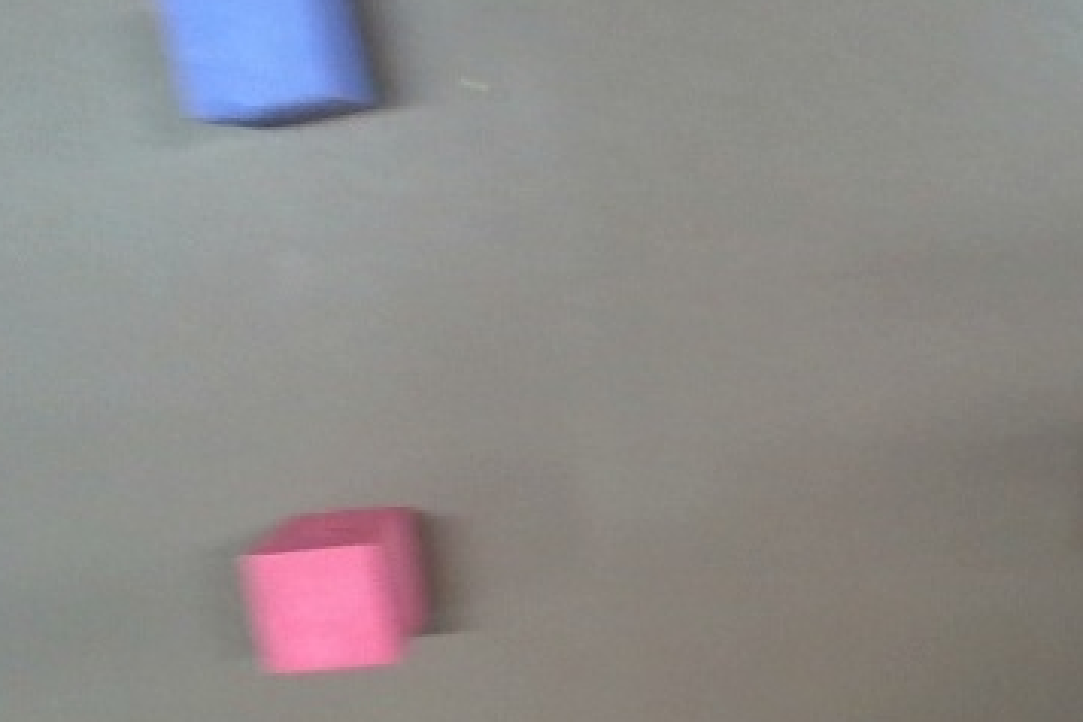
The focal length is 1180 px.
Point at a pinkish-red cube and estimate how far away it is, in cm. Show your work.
Location: (338, 596)
Opposite edges: (325, 515), (342, 669)
Size in the image = √((342 - 325)² + (669 - 515)²) = 155 px
Physical size ≈ 7.3 cm
Distance from the camera = focal length · physical size / size in the image = 1180 · 7.3 / 155 = 55.6 cm
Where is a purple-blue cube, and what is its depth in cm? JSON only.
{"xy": [262, 28], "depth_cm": 47.7}
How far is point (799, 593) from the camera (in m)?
0.593
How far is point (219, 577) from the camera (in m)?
0.592
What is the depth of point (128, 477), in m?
0.580
